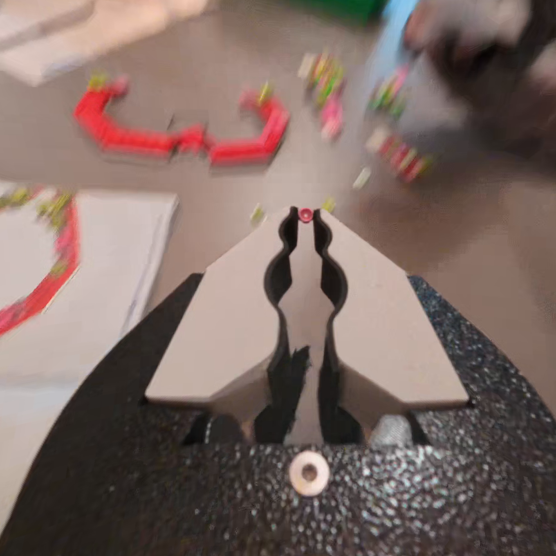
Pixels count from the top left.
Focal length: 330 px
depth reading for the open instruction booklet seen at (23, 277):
200 millimeters
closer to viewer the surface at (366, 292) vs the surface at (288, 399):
The surface at (366, 292)
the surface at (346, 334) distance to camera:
78 millimeters
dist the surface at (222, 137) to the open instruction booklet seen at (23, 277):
178 millimeters
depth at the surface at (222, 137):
287 millimeters
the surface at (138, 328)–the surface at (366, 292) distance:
58 millimeters
